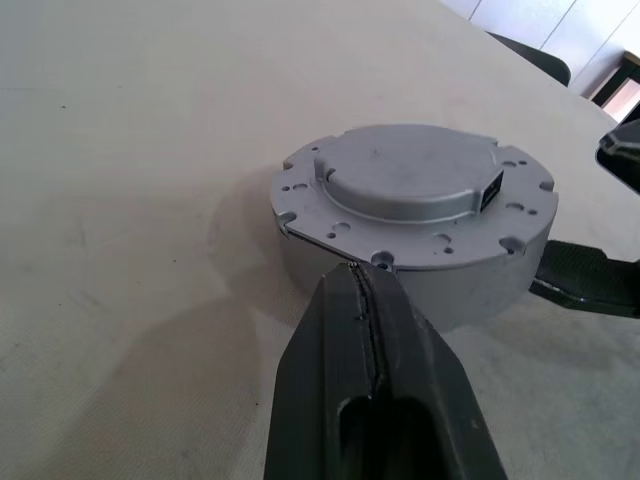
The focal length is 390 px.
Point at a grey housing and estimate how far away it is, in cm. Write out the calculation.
Pixel: (447, 209)
Edges: (274, 177), (540, 256)
Size in the image = √((540 − 274)² + (256 − 177)²) = 277 px
Actual size ≈ 9.1 cm
Distance from the camera = focal length × actual size ÷ size in the image = 390 × 9.1 ÷ 277 = 12.8 cm
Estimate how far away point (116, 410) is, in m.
0.10
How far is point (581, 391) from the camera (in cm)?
14.4
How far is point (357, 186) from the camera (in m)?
0.12
